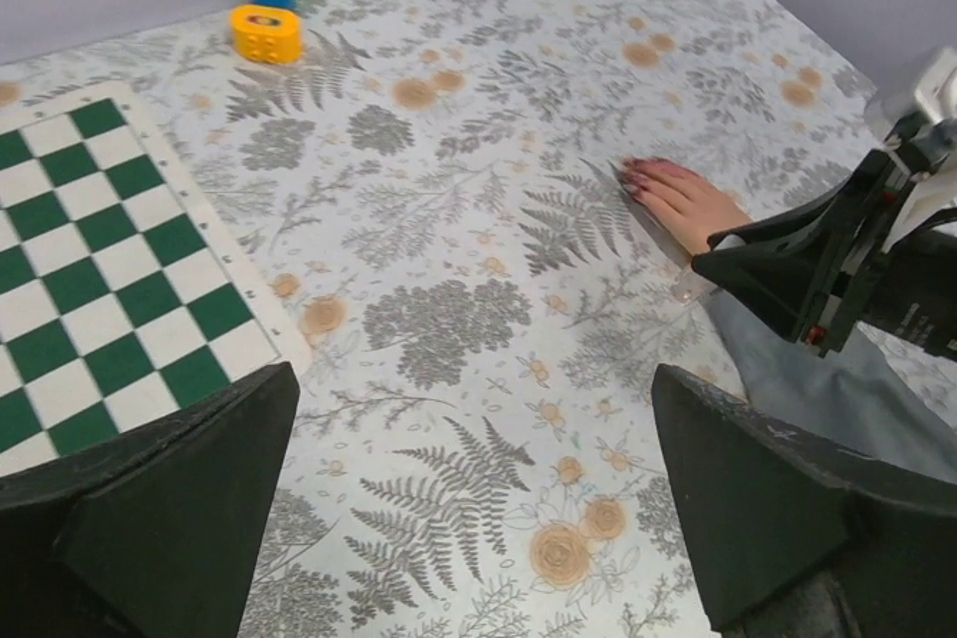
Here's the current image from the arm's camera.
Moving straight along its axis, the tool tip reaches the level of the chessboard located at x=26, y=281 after 21.1 centimetres.
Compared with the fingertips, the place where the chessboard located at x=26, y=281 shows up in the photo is higher.
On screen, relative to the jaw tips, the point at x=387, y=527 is lower.
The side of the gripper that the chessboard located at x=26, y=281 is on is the left.
